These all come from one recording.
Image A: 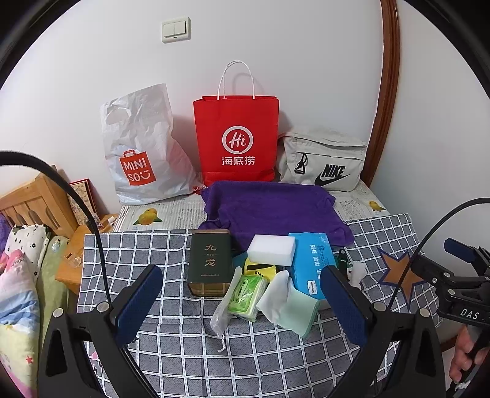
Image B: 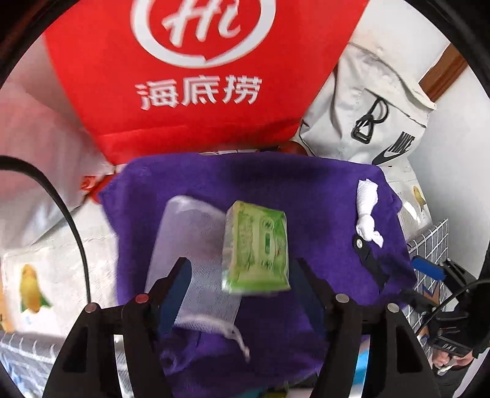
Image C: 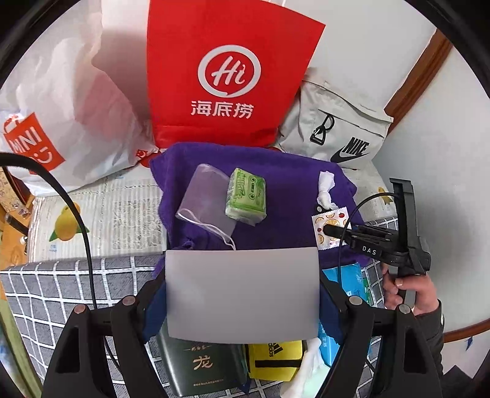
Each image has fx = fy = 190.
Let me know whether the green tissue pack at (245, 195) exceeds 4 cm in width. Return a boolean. true
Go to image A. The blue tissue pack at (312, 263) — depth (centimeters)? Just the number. 32.3
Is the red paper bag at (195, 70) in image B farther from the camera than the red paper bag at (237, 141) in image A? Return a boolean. false
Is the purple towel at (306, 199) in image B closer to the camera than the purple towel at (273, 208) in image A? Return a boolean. true
